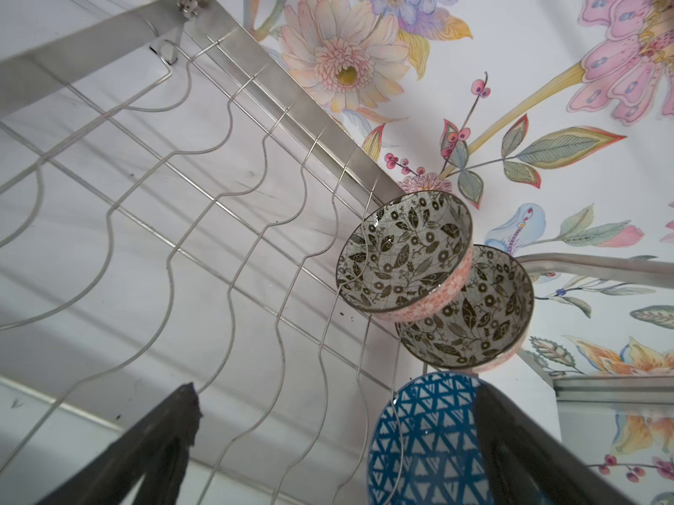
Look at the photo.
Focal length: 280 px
<question>Of pixel (166,101) and pixel (249,420), which has the smaller depth?
[a] pixel (249,420)
[b] pixel (166,101)</question>
<answer>[a] pixel (249,420)</answer>
<question>Of the blue-triangle bowl at (421,436) and pixel (520,397), which has the smaller depth?
[a] pixel (520,397)
[b] the blue-triangle bowl at (421,436)</question>
<answer>[b] the blue-triangle bowl at (421,436)</answer>
<question>Of pixel (481,411) and pixel (587,19), which has the smaller depth?
[a] pixel (481,411)
[b] pixel (587,19)</question>
<answer>[a] pixel (481,411)</answer>
<question>Of pixel (199,288) and pixel (577,217), which has the smaller depth?
[a] pixel (577,217)
[b] pixel (199,288)</question>
<answer>[b] pixel (199,288)</answer>
<question>what's the real distance pixel (199,288) to the blue-triangle bowl at (421,436)
[a] 19 centimeters
[b] 12 centimeters
[c] 8 centimeters</question>
<answer>[a] 19 centimeters</answer>
<question>How much distance lies between pixel (249,420) and pixel (520,397), point to point?
[a] 41 centimeters
[b] 22 centimeters</question>
<answer>[a] 41 centimeters</answer>
